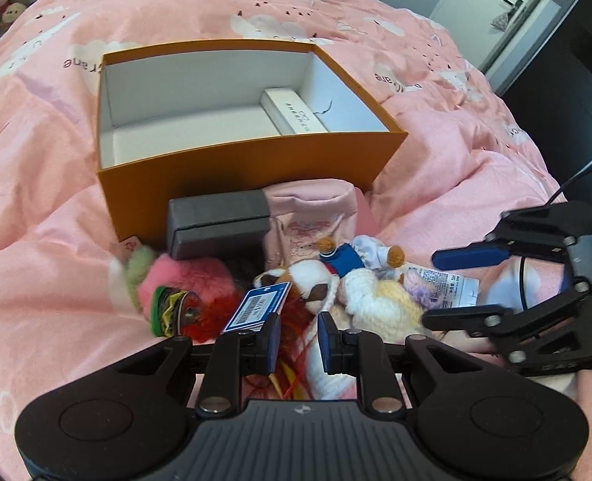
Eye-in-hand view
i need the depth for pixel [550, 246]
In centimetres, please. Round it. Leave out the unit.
14

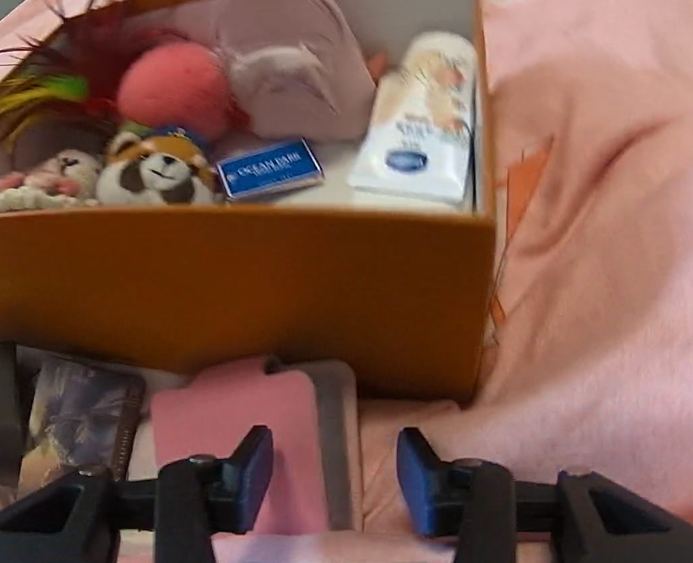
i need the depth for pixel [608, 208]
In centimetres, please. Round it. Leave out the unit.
19

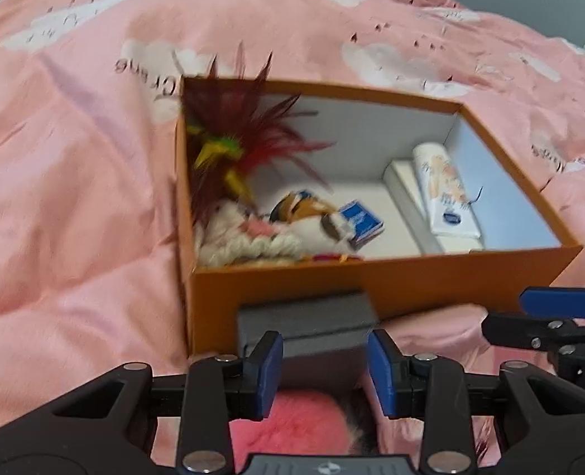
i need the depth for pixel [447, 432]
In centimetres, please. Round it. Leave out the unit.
6

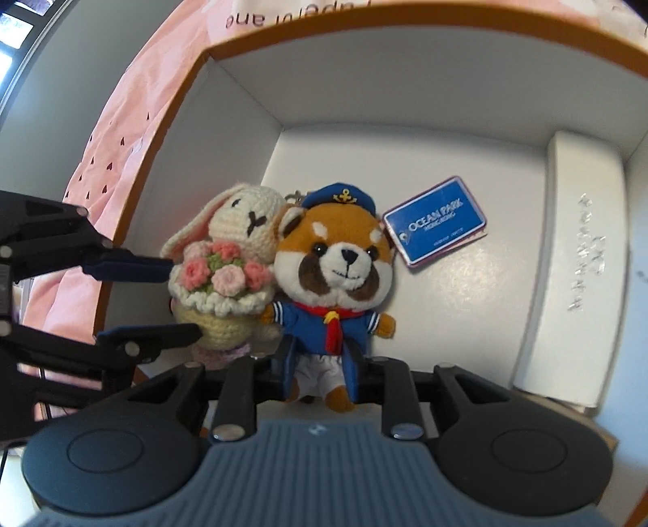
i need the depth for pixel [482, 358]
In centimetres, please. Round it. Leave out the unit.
15

